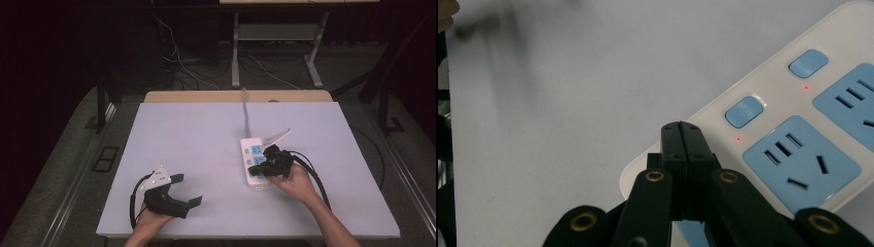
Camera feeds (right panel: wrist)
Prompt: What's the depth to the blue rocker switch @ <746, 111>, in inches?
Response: 4 in

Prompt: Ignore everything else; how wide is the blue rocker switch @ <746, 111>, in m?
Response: 0.01 m

